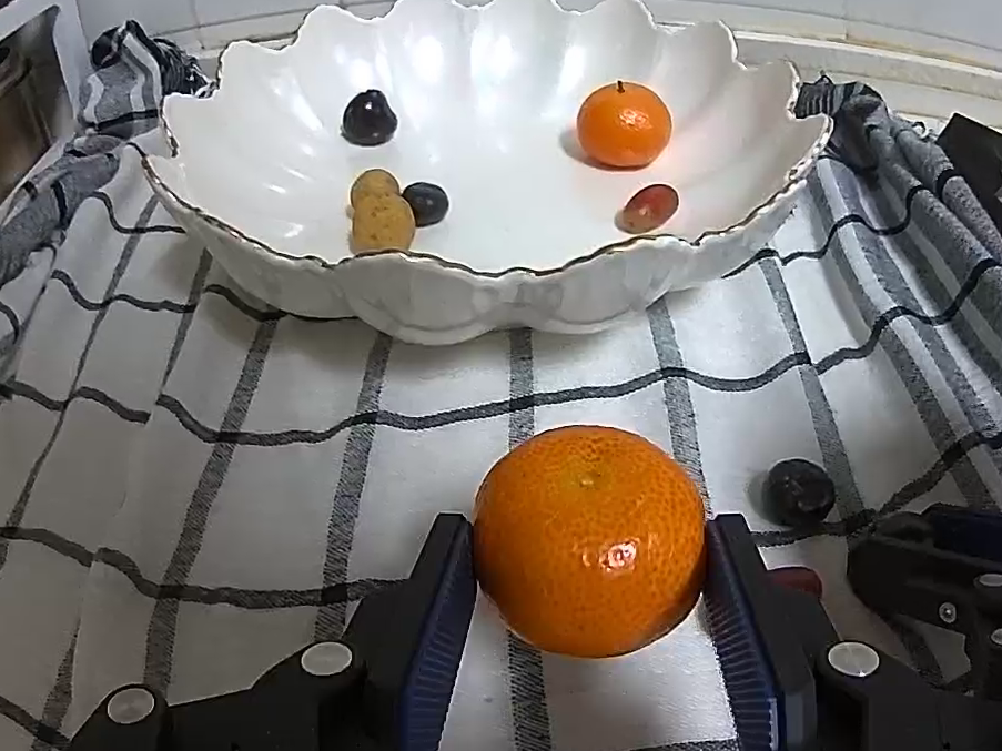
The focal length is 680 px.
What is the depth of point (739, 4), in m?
0.402
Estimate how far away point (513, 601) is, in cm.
10.9
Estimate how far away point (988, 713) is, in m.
0.067
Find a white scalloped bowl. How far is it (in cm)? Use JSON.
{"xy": [487, 85], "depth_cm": 36.7}
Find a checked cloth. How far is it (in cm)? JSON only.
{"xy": [99, 472], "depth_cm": 19.0}
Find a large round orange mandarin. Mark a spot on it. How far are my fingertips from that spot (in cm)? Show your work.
Where the fingertips would meet: at (586, 534), depth ~ 13.1 cm
Large round orange mandarin: at (586, 521), depth ~ 10.8 cm
Ahead = object depth - fingertip depth = 10.8 - 13.1 = -2.3 cm
Right of the fingertips ~ 0.0 cm
Down from the fingertips ~ -0.8 cm
Straight-line distance = sqrt(ahead**2 + right**2 + down**2) = sqrt((-2.3)**2 + 0.0**2 + (-0.8)**2) = 2.4 cm
